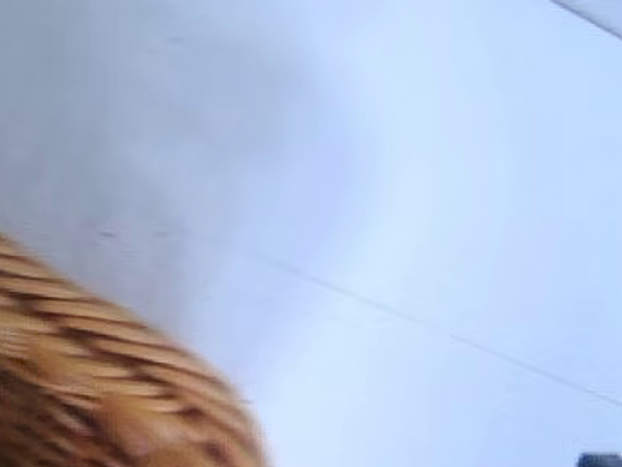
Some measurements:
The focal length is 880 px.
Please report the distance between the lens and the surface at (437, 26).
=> Around 12.3 inches.
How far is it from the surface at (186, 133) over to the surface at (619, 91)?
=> Around 5.8 inches.
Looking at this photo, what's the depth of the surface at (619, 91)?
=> The surface at (619, 91) sits about 12.3 inches away.
